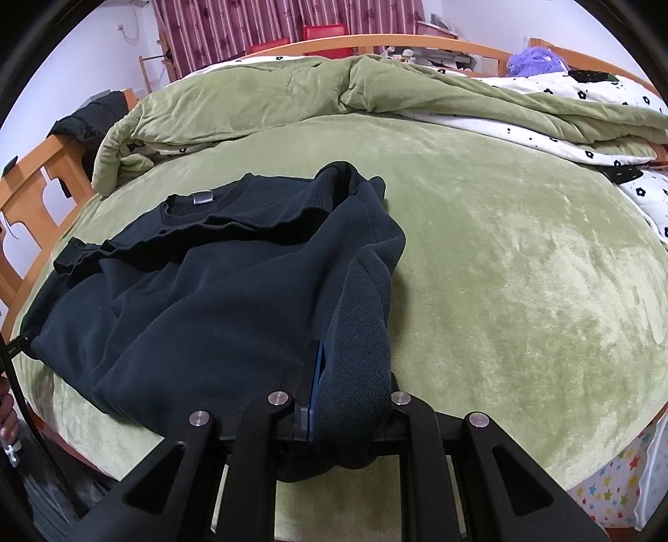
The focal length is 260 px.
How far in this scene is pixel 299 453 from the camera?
67 mm

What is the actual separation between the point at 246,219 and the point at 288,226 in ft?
0.14

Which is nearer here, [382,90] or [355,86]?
[382,90]

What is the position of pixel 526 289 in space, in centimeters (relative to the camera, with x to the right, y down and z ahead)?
(16.0, 0.5, 17.8)

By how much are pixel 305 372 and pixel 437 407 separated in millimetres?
97

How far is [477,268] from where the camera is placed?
0.20 meters

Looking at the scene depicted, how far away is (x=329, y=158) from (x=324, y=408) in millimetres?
392

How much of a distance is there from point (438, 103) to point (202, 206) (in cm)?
51.1

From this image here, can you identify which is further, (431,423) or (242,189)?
(242,189)

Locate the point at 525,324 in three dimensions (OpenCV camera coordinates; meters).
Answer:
(0.143, 0.031, 0.160)

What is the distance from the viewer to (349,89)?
1.728 feet

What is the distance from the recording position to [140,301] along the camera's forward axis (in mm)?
183

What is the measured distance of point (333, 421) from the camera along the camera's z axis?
7.1 centimetres

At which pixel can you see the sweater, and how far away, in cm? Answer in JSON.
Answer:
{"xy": [209, 325], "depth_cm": 13.8}

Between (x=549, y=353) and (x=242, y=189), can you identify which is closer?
(x=549, y=353)

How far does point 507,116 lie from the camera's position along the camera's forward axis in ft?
1.25

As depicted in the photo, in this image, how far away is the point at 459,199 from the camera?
0.27 meters

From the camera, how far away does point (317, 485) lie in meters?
0.12
